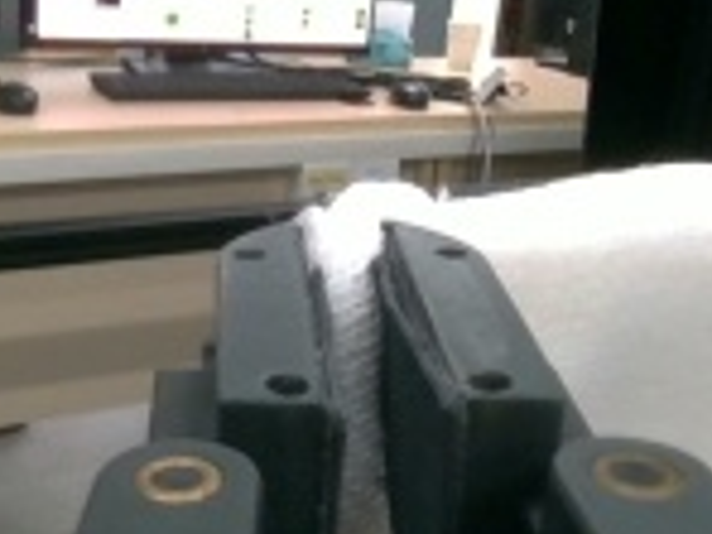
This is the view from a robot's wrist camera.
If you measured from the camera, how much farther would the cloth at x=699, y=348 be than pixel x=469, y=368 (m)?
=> 0.05
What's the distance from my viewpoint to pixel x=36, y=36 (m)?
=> 1.59
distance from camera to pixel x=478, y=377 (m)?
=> 0.08
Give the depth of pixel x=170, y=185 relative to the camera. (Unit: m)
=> 1.38
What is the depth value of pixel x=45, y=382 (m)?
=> 1.42
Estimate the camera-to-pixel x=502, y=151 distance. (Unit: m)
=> 1.68
